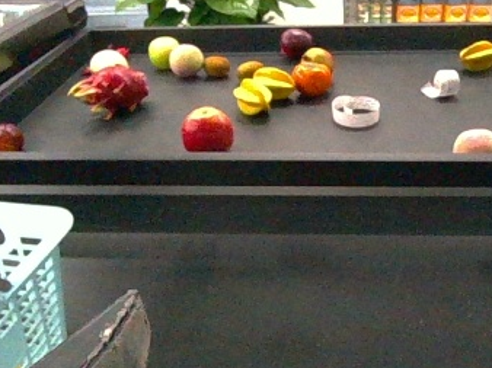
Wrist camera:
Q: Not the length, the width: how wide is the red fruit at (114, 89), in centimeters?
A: 8.7 centimeters
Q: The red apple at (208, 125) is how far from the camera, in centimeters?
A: 100.7 centimeters
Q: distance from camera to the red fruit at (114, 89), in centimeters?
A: 115.0 centimeters
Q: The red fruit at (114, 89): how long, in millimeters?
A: 133 millimeters
